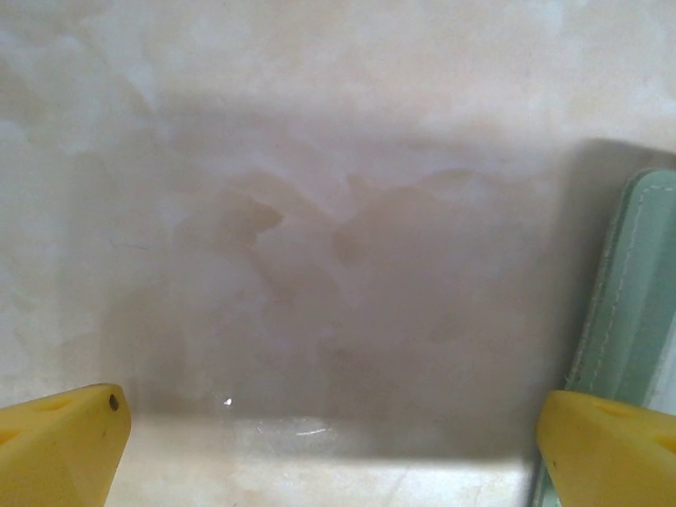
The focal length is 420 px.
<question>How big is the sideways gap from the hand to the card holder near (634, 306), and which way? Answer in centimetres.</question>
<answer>right by 6.3 cm</answer>
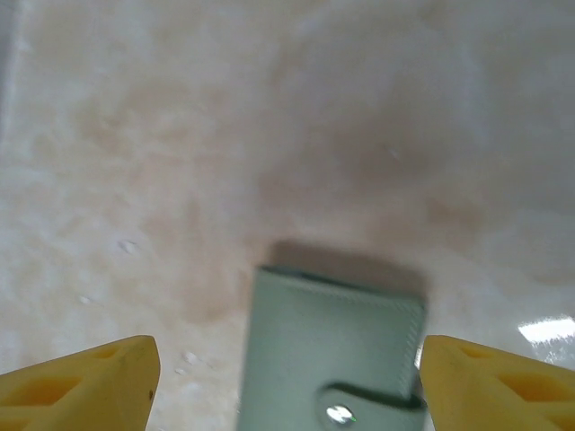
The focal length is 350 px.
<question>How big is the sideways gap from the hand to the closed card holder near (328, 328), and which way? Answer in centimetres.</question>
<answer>right by 1.7 cm</answer>
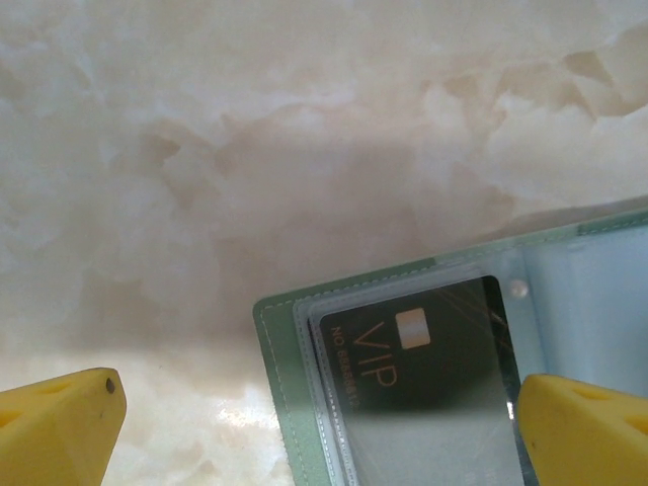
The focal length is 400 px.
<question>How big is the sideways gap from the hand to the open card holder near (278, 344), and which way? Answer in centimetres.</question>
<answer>left by 1.4 cm</answer>
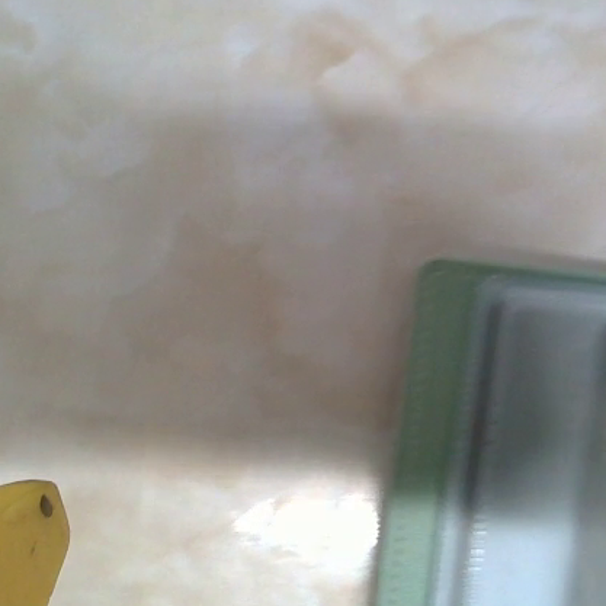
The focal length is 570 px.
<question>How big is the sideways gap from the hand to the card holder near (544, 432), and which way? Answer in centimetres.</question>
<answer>right by 4.1 cm</answer>
